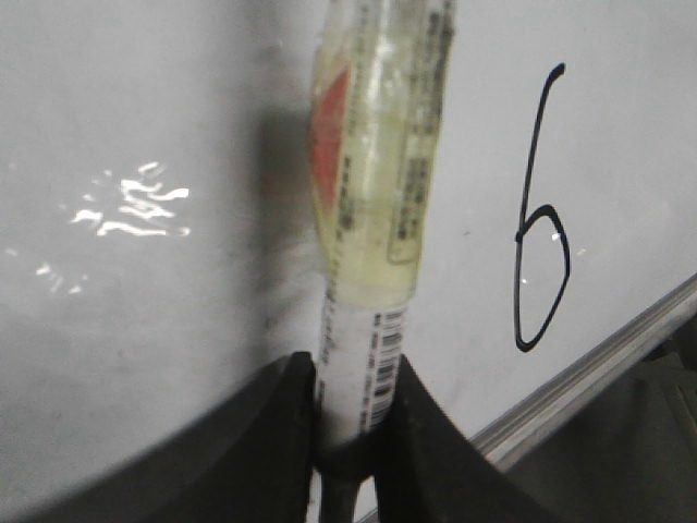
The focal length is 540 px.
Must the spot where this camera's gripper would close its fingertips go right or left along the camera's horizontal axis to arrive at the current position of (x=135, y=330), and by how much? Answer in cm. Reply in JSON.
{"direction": "left", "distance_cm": 4.1}

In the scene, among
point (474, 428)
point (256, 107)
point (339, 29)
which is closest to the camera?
point (339, 29)

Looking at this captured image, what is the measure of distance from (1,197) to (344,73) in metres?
0.057

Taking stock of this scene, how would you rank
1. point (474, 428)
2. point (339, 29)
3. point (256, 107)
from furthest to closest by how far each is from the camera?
point (474, 428), point (256, 107), point (339, 29)

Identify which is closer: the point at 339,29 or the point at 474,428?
the point at 339,29

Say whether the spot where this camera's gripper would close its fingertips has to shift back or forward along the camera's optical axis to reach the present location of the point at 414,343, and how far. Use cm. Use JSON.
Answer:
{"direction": "forward", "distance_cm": 5.3}

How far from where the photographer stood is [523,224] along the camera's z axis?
7.74 inches

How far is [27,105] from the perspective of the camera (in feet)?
0.279

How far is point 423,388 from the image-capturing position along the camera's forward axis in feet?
0.316

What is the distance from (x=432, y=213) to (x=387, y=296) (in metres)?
0.071

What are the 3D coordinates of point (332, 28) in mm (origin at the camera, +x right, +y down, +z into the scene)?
(-3, -33, 85)

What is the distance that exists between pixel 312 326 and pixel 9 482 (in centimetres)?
7.0

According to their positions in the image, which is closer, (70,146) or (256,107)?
(70,146)

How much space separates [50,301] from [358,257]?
53 mm

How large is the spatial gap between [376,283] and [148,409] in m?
0.058

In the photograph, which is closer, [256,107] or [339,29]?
[339,29]

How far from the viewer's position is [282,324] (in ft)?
0.437

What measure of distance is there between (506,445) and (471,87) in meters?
0.163

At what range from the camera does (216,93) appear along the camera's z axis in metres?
0.106

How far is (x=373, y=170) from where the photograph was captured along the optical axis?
8.6 centimetres

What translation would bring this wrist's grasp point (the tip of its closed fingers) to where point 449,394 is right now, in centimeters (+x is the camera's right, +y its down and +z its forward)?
(3.6, 2.3, 7.7)

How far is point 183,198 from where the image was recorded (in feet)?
0.355

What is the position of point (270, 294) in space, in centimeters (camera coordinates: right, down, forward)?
(-1.9, 1.3, 12.8)

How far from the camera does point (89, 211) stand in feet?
0.320

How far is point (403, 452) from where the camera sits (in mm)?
79

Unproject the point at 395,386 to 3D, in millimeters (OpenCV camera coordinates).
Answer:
(8, 26, 94)

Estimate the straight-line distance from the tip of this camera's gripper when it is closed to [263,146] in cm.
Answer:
5.6
